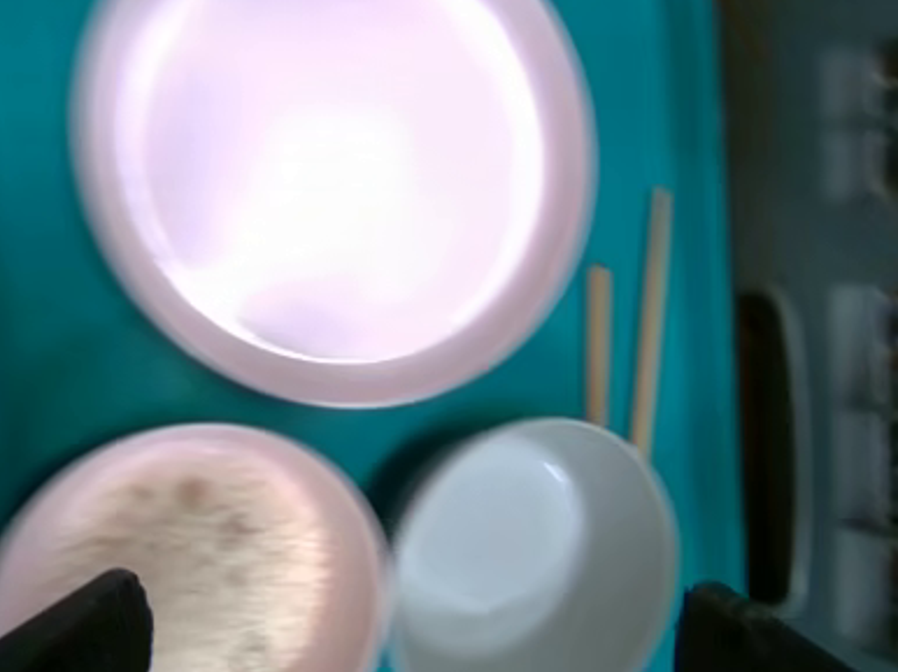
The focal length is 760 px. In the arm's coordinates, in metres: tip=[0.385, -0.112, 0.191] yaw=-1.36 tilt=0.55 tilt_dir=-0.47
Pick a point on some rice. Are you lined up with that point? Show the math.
Rice: at (205, 524)
Spot straight below the gripper: (231, 426)
Gap right in the image ≈ -0.006 m
Gap up in the image ≈ -0.037 m
Image right, in the arm's axes = (cos(yaw), sin(yaw)) = (cos(-1.36), sin(-1.36)) = (0.209, -0.978)
Image up, in the arm's axes = (-sin(yaw), cos(yaw)) = (0.978, 0.209)
Move = gap right × image right + gap up × image up = -0.006 × (0.209, -0.978) + (-0.037) × (0.978, 0.209) = (-0.037, -0.002) m
New position = tip + move = (0.385, -0.112) + (-0.037, -0.002) = (0.348, -0.114) m
Length of the move = √((-0.037)² + (-0.002)²) = 0.037 m
Lined up (within 0.02 m)? 0.037 ≥ 0.02, so no
